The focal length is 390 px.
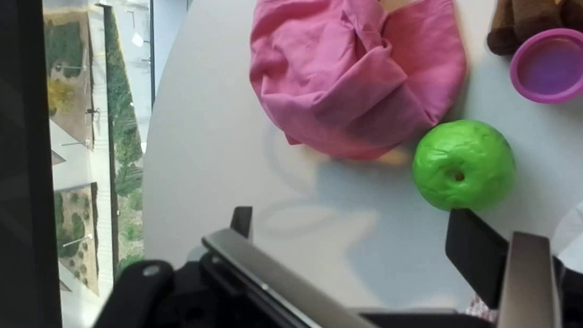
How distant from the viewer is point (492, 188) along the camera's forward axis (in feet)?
0.999

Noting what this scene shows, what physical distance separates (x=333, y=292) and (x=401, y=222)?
4.71 inches

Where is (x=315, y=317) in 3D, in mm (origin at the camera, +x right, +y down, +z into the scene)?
(5, 32, 81)

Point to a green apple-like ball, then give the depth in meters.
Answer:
[463, 169], 0.304 meters

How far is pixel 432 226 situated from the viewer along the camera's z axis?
38.7 centimetres

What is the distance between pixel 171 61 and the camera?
0.505m

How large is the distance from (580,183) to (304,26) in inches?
10.50

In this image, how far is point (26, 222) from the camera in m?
0.872

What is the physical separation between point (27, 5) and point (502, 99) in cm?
88.4

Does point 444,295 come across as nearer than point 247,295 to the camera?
No

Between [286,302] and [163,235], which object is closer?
[286,302]

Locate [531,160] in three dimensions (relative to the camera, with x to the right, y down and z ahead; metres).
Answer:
(0.203, -0.003, 0.339)

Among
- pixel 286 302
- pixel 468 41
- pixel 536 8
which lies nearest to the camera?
pixel 286 302

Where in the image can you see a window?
(96, 134)

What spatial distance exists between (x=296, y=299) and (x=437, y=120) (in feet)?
0.998

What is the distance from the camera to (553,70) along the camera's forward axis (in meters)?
0.277

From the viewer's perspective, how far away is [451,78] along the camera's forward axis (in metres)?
0.351

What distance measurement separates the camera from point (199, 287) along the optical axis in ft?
0.350

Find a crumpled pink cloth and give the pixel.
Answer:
[329,81]

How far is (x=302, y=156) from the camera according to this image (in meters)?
0.439
